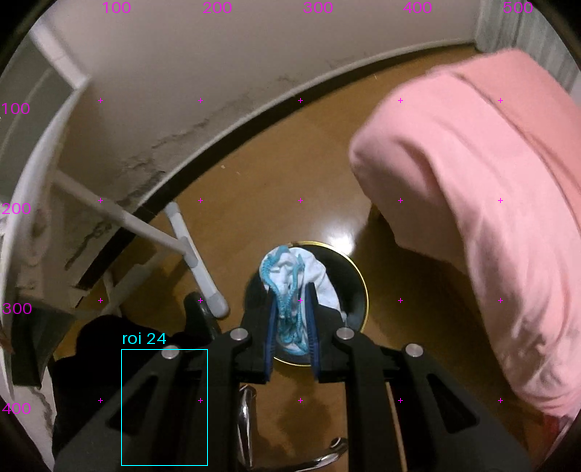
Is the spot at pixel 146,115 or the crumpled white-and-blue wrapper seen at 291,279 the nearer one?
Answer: crumpled white-and-blue wrapper seen at 291,279
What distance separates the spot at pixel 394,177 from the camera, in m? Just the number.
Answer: 0.283
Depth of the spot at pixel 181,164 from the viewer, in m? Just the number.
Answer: 0.791
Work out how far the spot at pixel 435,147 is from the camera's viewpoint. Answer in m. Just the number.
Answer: 0.233
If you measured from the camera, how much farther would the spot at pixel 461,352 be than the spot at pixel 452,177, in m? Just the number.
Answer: 0.276
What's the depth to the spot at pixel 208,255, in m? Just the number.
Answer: 0.766
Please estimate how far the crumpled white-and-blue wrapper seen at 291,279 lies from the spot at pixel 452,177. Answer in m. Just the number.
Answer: 0.246
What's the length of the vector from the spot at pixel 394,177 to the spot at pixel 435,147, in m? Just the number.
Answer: 0.075
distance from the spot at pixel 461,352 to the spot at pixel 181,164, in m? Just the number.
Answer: 1.239
